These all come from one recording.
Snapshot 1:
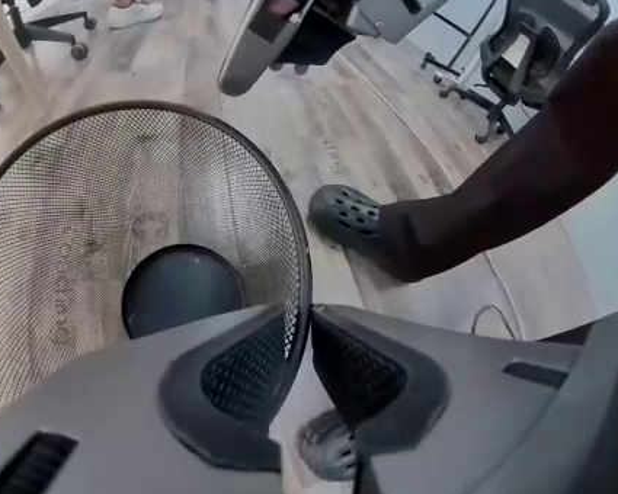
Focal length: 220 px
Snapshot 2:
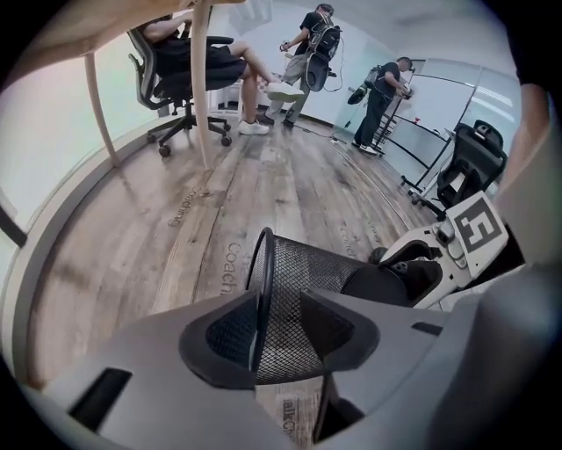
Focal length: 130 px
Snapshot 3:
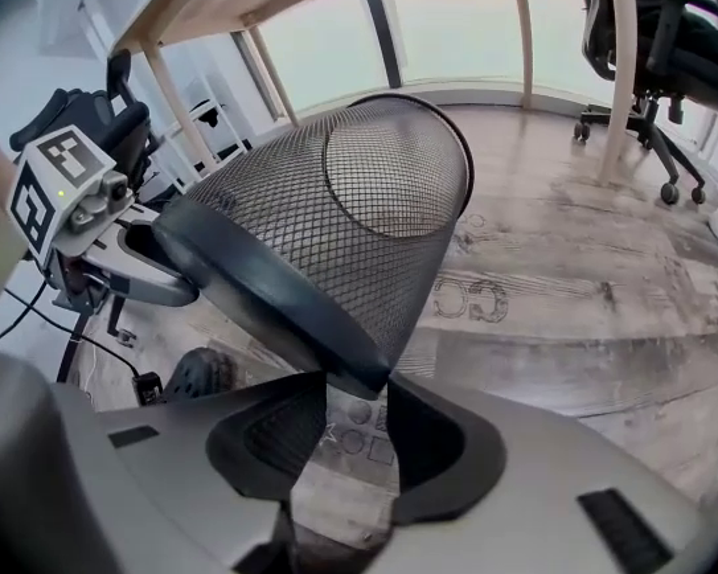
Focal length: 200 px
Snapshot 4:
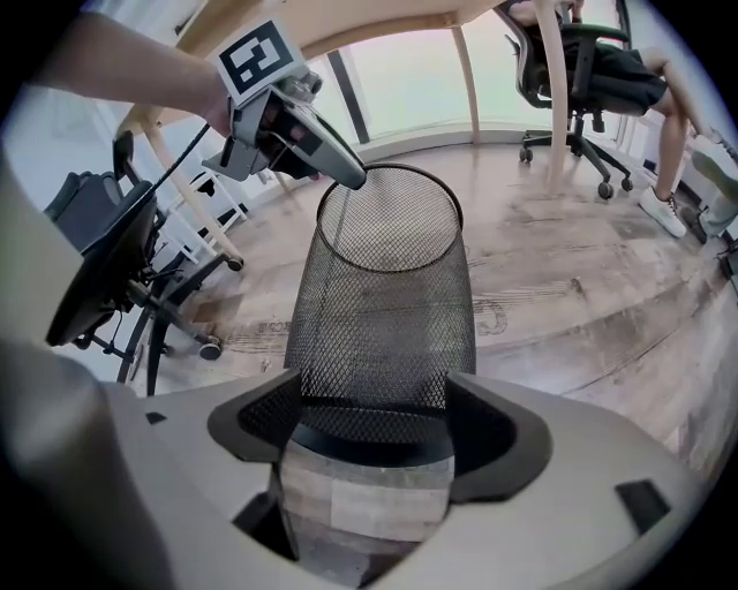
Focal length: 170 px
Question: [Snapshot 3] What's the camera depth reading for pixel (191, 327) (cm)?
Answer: About 40.1cm

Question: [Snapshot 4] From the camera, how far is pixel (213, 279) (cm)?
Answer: About 70.0cm

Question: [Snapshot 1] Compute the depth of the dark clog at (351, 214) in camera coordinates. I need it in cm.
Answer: About 39.2cm

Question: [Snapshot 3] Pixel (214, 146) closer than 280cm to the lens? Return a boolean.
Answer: True

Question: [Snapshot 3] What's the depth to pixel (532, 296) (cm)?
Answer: About 24.2cm

